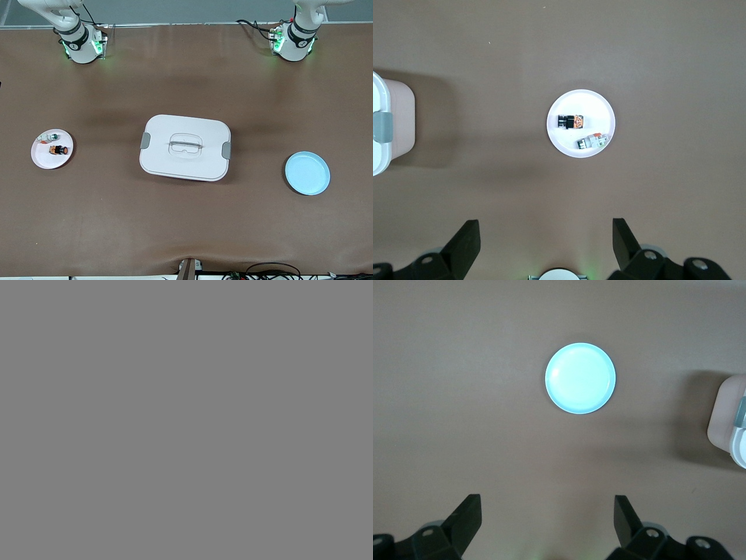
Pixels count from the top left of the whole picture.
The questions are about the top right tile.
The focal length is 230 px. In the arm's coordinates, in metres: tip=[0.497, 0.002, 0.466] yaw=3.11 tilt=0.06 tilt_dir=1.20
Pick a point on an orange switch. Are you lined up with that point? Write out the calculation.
Orange switch: at (571, 122)
Spot straight below the gripper: (558, 133)
Offset right in the image ≈ 0.035 m
Offset up in the image ≈ 0.033 m
Image right, in the arm's axes = (cos(yaw), sin(yaw)) = (cos(3.11), sin(3.11)) = (-1.000, 0.032)
Image up, in the arm's axes = (-sin(yaw), cos(yaw)) = (-0.032, -1.000)
Move = offset right * image right + offset up * image up = 0.035 * (-1.000, 0.032) + 0.033 * (-0.032, -1.000) = (-0.036, -0.032) m
Goal = tip + move = (0.497, 0.002) + (-0.036, -0.032) = (0.461, -0.030) m
Length of the move = sqrt((-0.036)^2 + (-0.032)^2) = 0.048 m
Lined up (within 0.02 m)? 0.048 >= 0.02, so no
